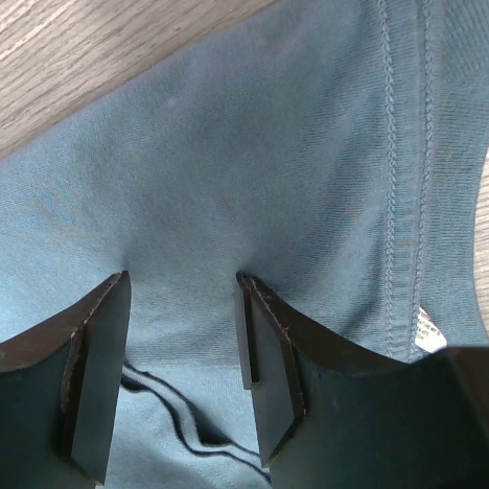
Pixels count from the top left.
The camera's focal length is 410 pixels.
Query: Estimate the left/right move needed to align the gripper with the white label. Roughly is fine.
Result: 3in right
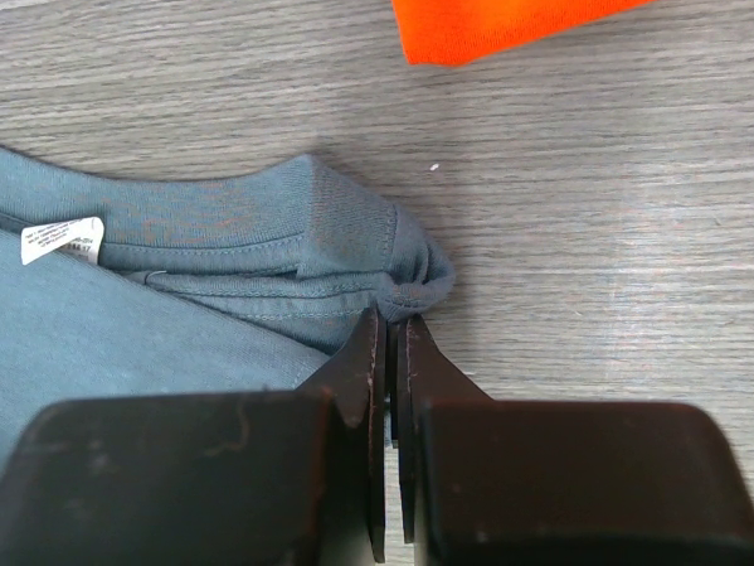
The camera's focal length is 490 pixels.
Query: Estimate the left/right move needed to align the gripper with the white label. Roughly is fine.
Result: 4in left
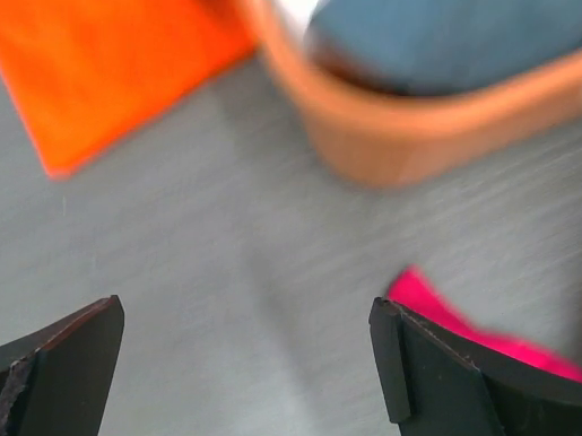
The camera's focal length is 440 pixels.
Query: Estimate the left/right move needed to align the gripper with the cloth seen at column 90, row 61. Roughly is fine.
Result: 6in left
